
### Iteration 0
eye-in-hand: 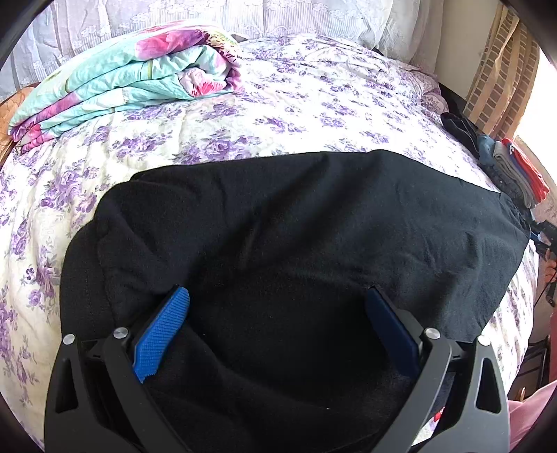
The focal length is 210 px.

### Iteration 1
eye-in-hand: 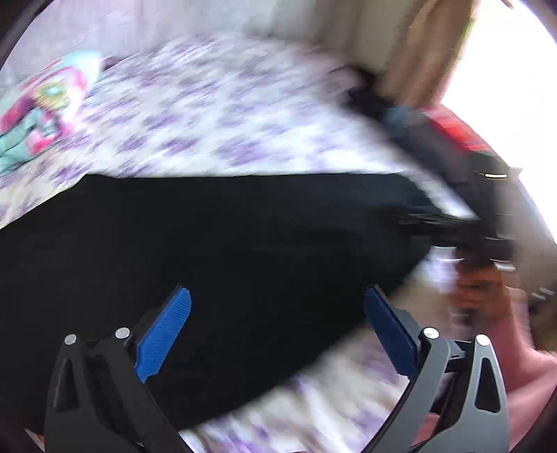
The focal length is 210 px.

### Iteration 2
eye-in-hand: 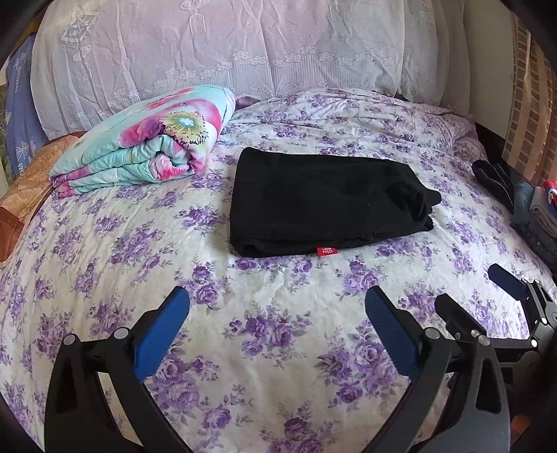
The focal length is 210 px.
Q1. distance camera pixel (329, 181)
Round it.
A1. about 29 cm

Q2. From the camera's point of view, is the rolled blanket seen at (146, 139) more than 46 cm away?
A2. no

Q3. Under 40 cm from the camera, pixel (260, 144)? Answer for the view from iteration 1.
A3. yes

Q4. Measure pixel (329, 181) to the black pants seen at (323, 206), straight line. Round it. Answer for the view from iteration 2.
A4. about 6 cm

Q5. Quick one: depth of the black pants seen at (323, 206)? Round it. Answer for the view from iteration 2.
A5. about 25 cm

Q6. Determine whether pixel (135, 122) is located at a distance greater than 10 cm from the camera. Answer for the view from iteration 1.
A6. yes

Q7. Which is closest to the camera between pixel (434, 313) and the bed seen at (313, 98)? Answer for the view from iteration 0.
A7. pixel (434, 313)

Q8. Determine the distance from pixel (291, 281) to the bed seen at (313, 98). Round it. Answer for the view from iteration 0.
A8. about 35 cm

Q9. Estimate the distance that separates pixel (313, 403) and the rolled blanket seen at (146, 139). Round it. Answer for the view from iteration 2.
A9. about 41 cm

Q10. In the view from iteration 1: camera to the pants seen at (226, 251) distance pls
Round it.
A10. about 17 cm

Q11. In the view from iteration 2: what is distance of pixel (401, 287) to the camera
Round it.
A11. about 19 cm

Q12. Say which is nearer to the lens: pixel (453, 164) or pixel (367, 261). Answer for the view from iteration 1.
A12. pixel (367, 261)

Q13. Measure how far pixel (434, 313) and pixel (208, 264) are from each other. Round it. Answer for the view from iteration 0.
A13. about 14 cm

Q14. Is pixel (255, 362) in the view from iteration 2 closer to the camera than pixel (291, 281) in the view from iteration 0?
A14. no

